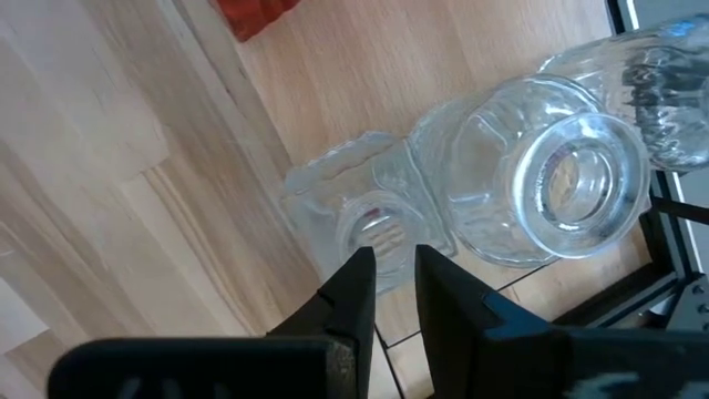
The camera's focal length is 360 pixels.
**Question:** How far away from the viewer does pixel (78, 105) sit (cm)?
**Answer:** 20.6 cm.

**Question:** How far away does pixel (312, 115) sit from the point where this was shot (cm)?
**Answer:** 18.6 cm.

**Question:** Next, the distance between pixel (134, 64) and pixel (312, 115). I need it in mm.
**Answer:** 114 mm.

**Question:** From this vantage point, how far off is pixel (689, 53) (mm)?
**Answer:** 133 mm.

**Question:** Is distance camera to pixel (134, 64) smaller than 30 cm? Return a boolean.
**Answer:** True

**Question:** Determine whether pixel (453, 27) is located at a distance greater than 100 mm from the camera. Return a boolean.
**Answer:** True

